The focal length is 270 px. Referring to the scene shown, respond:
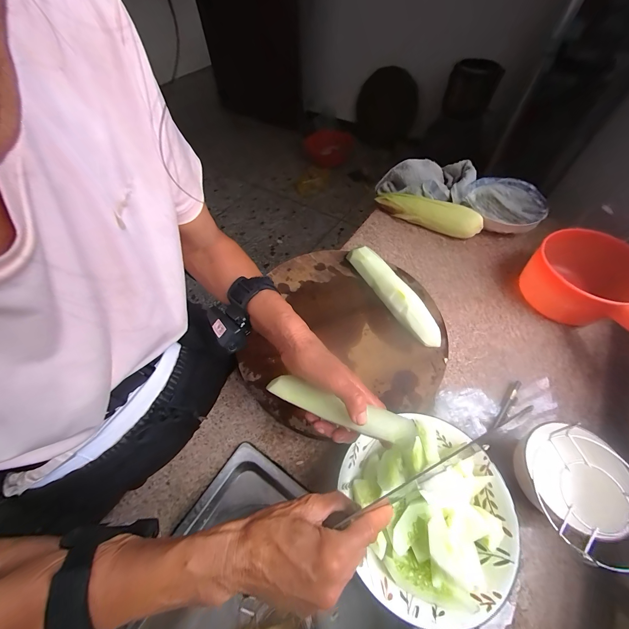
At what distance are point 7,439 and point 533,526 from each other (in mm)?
567

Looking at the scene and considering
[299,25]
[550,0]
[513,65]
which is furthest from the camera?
[299,25]

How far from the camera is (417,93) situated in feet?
5.852

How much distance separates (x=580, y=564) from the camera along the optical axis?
13.36 inches

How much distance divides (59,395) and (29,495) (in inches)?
8.93

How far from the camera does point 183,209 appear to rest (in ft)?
0.968

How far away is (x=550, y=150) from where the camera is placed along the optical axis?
133.8 cm

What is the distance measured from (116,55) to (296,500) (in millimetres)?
370

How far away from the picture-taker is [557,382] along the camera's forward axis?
464mm

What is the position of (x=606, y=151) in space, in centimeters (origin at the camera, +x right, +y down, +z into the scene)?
(119.9, -66.8, 112.4)

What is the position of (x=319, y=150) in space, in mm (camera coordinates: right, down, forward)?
(38, -1309, 2179)

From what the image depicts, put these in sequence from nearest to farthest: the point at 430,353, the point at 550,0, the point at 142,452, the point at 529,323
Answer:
the point at 142,452 < the point at 430,353 < the point at 529,323 < the point at 550,0

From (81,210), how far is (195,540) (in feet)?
0.868

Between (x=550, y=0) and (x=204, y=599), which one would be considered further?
(x=550, y=0)

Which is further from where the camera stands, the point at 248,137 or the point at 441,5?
the point at 248,137

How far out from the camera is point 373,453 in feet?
1.249

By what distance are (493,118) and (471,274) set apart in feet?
4.911

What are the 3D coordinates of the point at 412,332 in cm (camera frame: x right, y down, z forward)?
(16.7, 3.0, 46.9)

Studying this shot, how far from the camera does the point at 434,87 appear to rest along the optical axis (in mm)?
1676

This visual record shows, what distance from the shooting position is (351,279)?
0.548 meters

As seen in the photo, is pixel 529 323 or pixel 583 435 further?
pixel 529 323

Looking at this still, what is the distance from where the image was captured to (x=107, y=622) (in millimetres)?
198

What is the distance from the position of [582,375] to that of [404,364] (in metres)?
0.311
